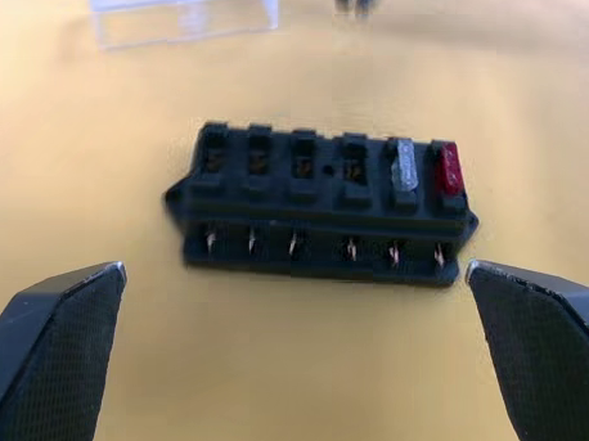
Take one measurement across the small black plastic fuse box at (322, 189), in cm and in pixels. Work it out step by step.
True size ≈ 4.8 cm
Opposite edges: (315, 275), (327, 139)
Apparent size = √((327 − 315)² + (275 − 139)²) = 137 px
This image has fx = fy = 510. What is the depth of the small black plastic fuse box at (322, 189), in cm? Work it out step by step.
Depth = focal length × true size ÷ apparent size = 510 × 4.8 ÷ 137 = 17.9 cm
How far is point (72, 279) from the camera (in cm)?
8.3
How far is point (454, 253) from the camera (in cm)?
16.7
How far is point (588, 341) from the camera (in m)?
0.067
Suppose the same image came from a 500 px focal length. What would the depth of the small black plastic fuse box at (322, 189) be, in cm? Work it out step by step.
Depth = focal length × true size ÷ apparent size = 500 × 4.8 ÷ 137 = 17.5 cm
